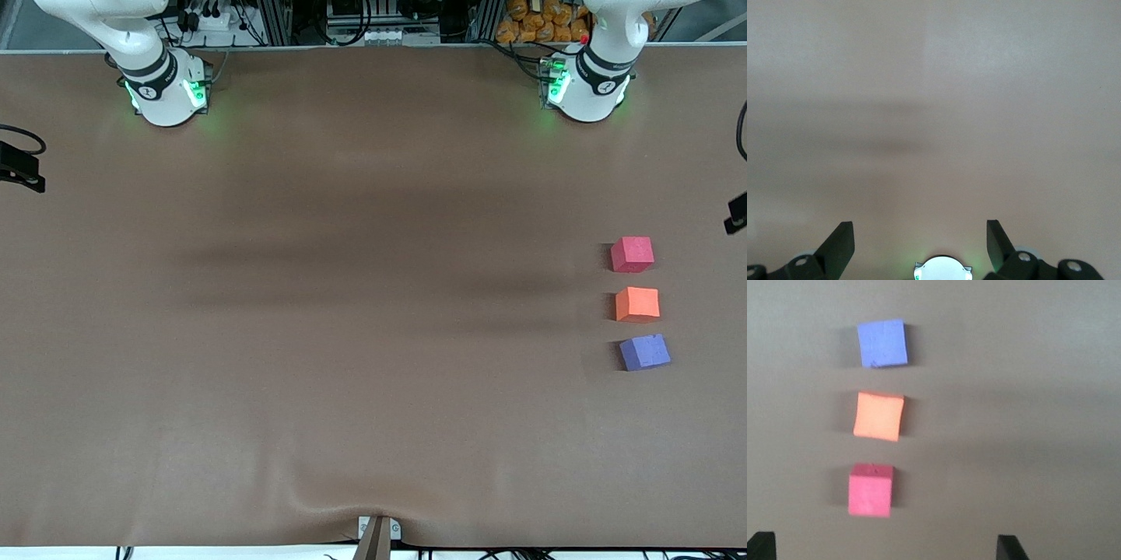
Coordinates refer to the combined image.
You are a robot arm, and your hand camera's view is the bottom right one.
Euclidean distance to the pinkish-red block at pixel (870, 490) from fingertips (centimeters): 38
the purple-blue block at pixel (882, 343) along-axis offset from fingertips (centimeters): 36
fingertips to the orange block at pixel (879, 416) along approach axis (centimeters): 38
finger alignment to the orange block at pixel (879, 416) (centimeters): left: 3 and up: 3
